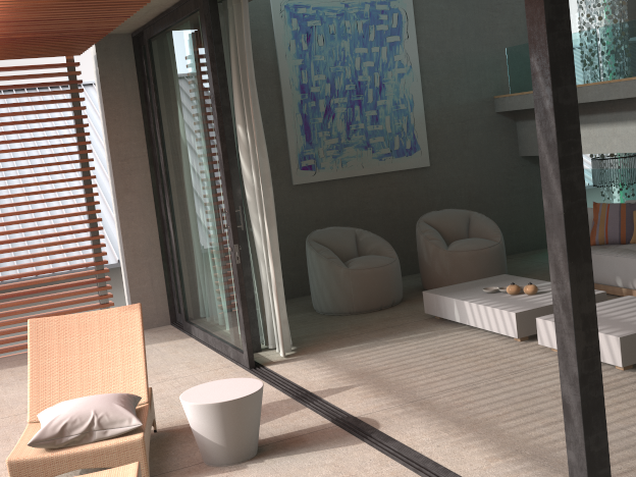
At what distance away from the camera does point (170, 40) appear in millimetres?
7858

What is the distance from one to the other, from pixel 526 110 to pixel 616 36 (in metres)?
1.90

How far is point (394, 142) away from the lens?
33.7ft

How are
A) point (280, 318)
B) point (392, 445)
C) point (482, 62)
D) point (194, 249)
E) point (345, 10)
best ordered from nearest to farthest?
point (392, 445) → point (280, 318) → point (194, 249) → point (345, 10) → point (482, 62)

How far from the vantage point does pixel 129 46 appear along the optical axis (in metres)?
9.09

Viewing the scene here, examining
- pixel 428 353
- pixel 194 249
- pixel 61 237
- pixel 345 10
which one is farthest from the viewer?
pixel 61 237

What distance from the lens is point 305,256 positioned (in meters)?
9.97

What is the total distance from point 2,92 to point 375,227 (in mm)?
9454

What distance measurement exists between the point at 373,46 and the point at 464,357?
15.1 feet

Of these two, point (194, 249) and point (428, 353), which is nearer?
point (428, 353)

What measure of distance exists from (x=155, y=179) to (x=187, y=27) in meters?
2.31

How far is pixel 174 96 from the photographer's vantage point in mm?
8018

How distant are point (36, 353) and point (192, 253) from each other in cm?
267

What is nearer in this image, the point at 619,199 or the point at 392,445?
the point at 392,445

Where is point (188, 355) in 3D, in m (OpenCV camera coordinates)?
(-1.12, 1.01, 7.98)

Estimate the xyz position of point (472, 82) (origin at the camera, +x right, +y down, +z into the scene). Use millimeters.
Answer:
(1852, -1879, 10655)

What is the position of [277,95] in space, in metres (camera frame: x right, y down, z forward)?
(-0.43, -1.54, 9.72)

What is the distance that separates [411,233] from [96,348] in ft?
17.5

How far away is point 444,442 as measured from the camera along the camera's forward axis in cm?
498

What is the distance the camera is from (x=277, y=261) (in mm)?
7358

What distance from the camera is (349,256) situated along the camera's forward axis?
358 inches

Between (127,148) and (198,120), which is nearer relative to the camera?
(198,120)

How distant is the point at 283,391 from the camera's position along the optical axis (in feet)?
21.1
